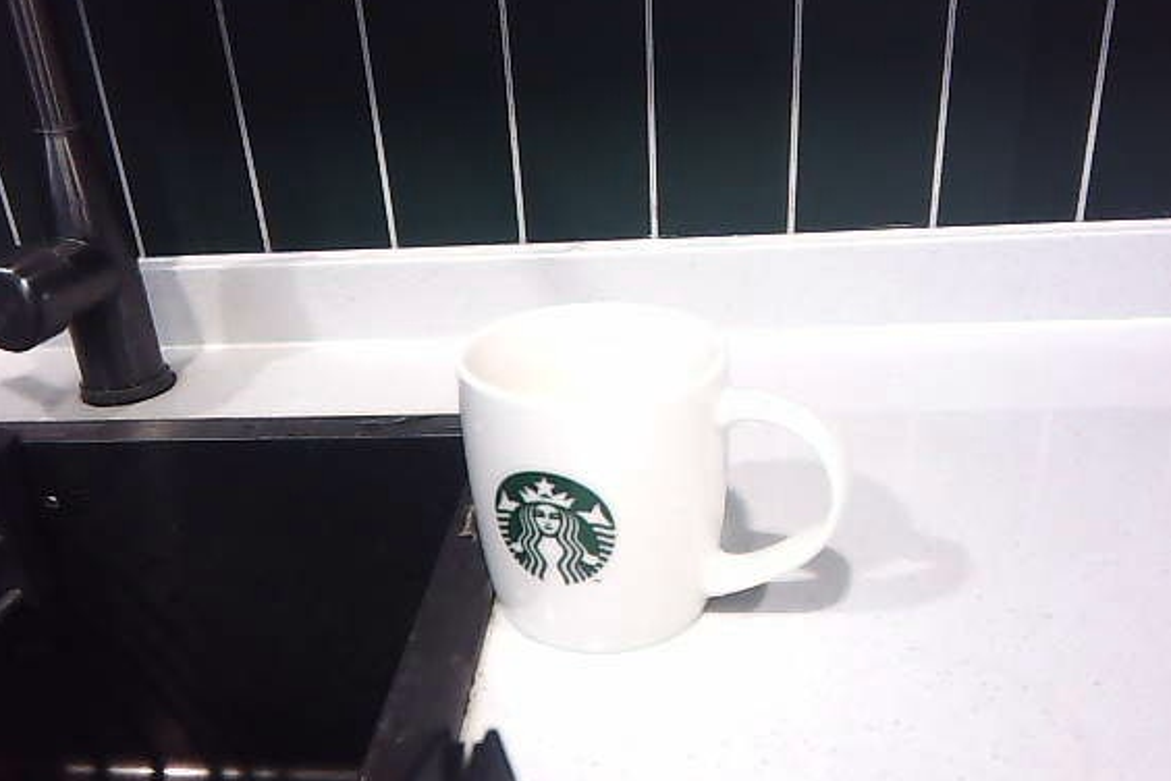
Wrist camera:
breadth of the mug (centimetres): 11.0
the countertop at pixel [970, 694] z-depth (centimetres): 27.7
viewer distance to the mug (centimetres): 27.1
